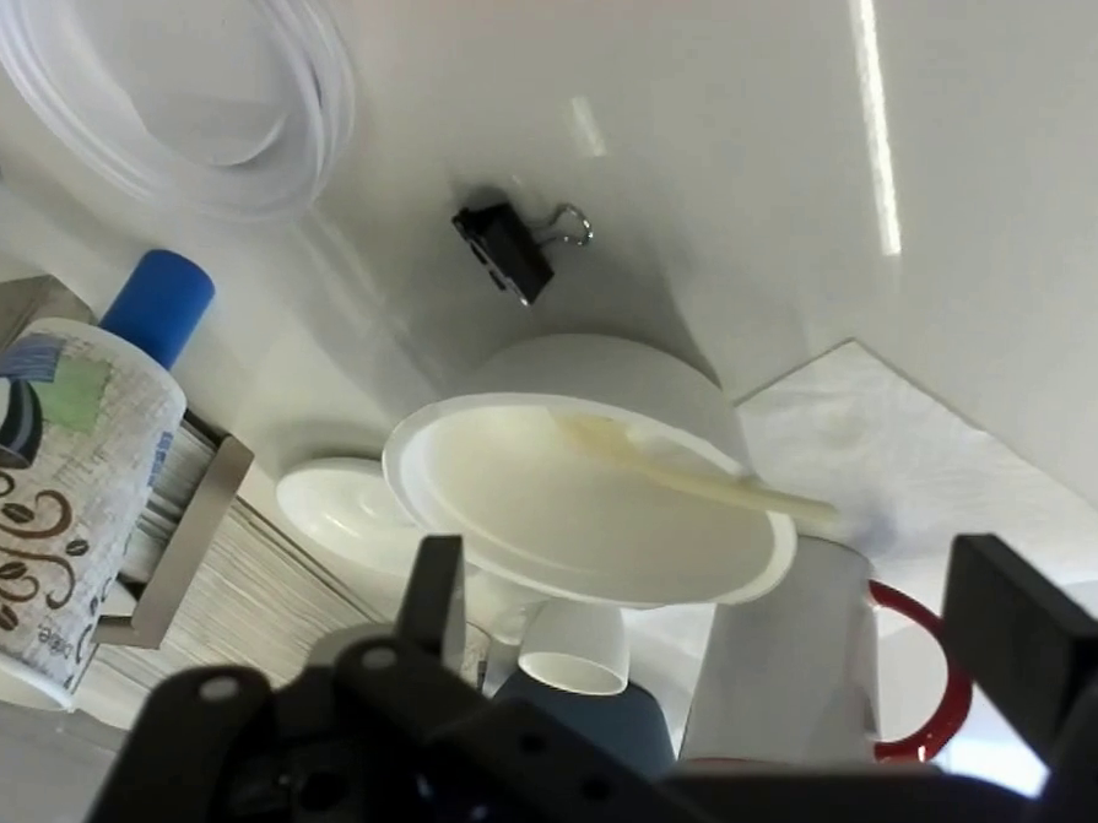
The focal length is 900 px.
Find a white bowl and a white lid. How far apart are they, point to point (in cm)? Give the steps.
White bowl: at (575, 529), depth ≈ 37.5 cm
White lid: at (194, 93), depth ≈ 24.9 cm
Gap in the image plane ≈ 17.2 cm
Depth gap = 37.5 − 24.9 = 12.6 cm
Straight-line distance = √(gap in the image plane² + depth gap²) = √(17.2² + 12.6²) = 21.3 cm
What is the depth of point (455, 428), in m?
0.341
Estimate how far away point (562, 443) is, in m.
0.377
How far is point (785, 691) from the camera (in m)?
0.362
